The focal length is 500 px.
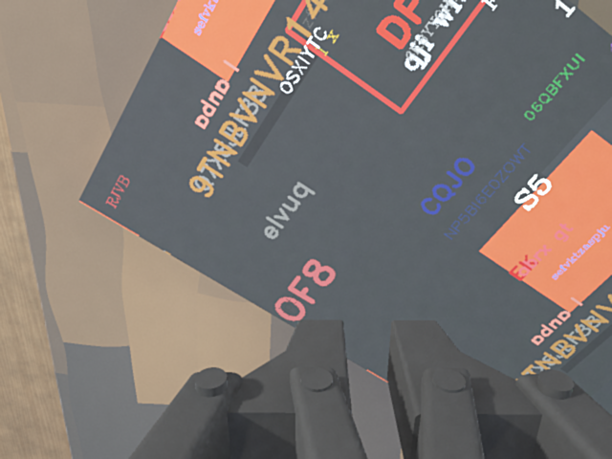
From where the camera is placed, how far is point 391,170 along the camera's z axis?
178 millimetres

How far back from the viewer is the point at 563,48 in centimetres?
15.8

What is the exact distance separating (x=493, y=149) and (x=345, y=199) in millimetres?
55

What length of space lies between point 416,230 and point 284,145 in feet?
0.193

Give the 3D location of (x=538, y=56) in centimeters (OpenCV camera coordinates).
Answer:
(7.5, -5.6, 16.0)

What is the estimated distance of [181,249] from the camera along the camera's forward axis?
19.6 cm

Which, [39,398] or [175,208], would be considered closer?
[175,208]

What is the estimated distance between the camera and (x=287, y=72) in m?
0.166

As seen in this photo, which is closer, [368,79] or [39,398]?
[368,79]

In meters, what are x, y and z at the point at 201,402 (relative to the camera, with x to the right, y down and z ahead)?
(-0.014, 0.024, 0.068)

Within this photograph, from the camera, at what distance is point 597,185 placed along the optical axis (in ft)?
0.576

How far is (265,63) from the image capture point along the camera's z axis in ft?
0.543

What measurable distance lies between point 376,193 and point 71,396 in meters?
0.186

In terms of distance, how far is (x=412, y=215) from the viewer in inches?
7.26

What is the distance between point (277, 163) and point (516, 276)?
0.102 meters

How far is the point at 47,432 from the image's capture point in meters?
1.586

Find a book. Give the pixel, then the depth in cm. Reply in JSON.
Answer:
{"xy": [384, 170], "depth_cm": 17.8}

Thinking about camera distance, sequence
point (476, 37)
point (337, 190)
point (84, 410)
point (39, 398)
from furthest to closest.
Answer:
1. point (39, 398)
2. point (84, 410)
3. point (337, 190)
4. point (476, 37)
